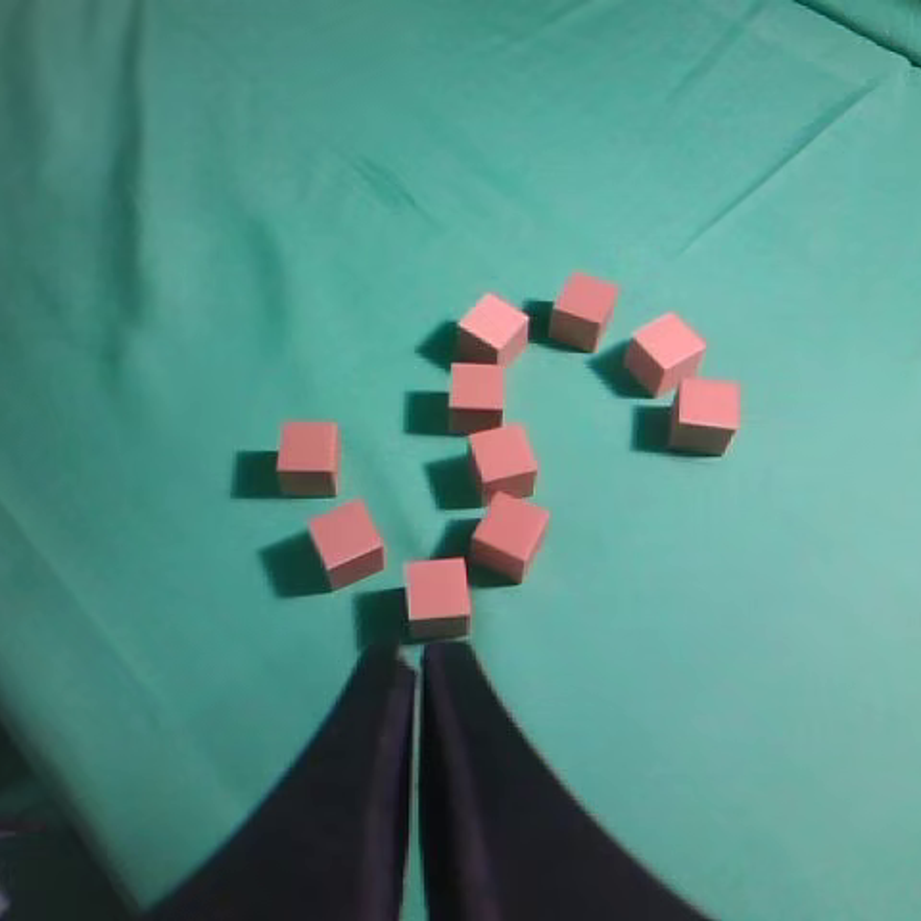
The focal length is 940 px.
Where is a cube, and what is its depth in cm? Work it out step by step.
Pixel: (664, 354)
Edge pixels: (637, 380), (689, 329)
Span in pixels = sqrt((689 - 637)^2 + (380 - 329)^2) = 73 px
True span: about 4.1 cm
Depth = focal length * true span / span in pixels = 940 * 4.1 / 73 = 52.8 cm
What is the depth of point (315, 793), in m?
0.081
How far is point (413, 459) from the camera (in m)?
0.535
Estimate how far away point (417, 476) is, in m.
0.528
